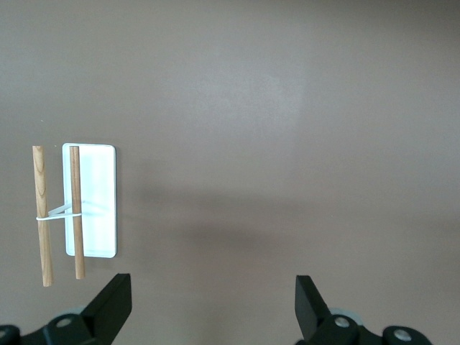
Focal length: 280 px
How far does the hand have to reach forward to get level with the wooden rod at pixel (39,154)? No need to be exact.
25 centimetres.

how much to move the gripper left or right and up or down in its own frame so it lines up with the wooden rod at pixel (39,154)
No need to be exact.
Left 27 centimetres and up 7 centimetres.

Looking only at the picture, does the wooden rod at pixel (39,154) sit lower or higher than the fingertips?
Higher.

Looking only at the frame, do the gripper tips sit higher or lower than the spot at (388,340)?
Higher.

